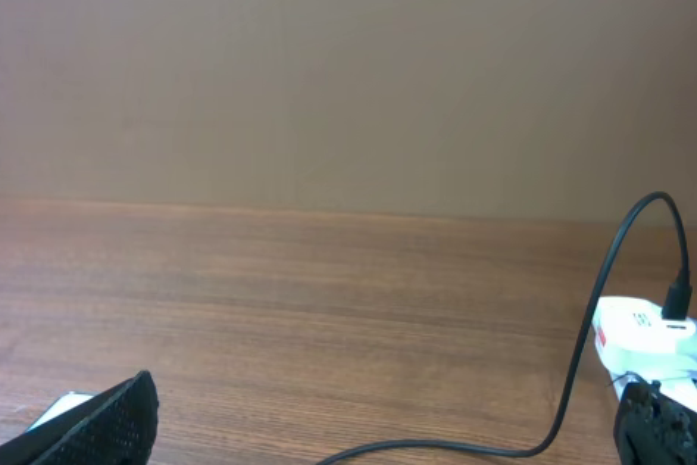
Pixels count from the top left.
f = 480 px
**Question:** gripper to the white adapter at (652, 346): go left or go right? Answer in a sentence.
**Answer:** Aligning the TCP with the white adapter at (652, 346) requires a shift to the right.

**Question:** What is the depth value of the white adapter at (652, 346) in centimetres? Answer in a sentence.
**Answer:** The image puts the white adapter at (652, 346) at a depth of 32 centimetres.

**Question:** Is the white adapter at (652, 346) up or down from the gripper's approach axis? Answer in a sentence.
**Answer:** To aim directly at the white adapter at (652, 346), the end effector must shift, in its own frame, down.

